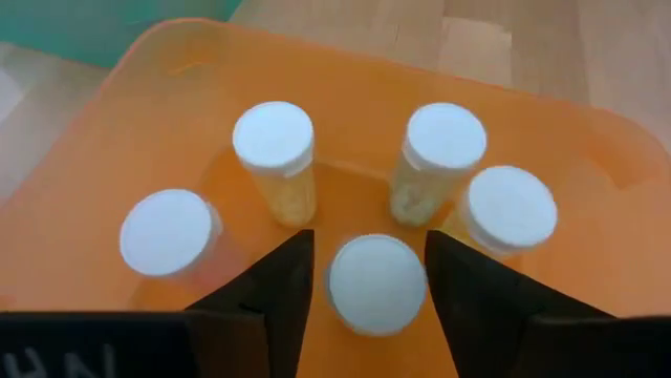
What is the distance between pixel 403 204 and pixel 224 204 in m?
0.088

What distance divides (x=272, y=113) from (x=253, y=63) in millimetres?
89

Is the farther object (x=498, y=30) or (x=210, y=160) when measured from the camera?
(x=498, y=30)

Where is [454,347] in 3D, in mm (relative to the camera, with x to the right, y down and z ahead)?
(30, 40, 87)

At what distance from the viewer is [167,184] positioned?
0.173 m

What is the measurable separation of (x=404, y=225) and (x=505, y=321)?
100 mm

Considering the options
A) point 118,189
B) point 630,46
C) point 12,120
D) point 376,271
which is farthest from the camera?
point 630,46

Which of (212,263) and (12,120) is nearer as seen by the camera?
(212,263)

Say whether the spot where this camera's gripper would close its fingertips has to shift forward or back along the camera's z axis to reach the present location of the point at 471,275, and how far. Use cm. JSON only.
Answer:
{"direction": "back", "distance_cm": 3.2}

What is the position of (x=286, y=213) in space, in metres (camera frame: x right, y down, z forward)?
(-0.022, 0.009, 0.145)

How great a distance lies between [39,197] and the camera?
0.563 feet

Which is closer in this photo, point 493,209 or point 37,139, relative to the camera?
point 493,209

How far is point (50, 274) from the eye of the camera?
154 mm

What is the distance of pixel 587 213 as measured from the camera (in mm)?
172

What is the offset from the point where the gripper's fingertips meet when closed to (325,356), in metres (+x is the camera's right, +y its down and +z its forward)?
(-0.015, 0.048, 0.030)

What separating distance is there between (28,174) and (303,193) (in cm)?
15.7

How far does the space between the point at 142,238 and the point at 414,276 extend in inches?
2.95

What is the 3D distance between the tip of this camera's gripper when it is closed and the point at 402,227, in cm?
5.9

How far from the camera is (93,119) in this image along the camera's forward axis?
0.188 meters

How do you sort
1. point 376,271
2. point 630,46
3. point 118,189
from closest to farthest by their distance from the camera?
1. point 376,271
2. point 118,189
3. point 630,46

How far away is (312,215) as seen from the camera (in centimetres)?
16.5

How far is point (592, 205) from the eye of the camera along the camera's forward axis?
0.175 m

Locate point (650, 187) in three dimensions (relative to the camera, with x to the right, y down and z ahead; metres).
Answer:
(0.167, -0.003, 0.180)

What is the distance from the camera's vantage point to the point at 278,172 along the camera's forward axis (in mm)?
110

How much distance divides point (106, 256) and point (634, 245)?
0.254m

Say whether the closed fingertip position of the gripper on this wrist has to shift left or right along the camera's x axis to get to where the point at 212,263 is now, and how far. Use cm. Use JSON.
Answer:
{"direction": "left", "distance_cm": 4.9}

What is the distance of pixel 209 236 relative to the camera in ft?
0.308
